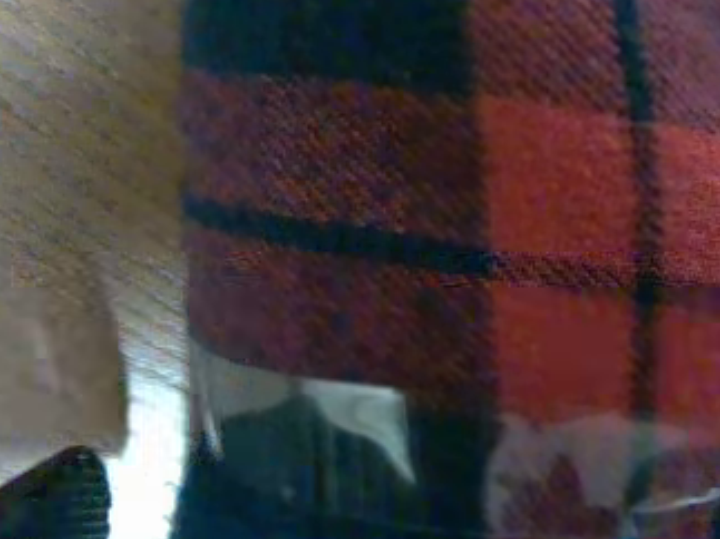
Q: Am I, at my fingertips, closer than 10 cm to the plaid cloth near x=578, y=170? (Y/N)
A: Y.
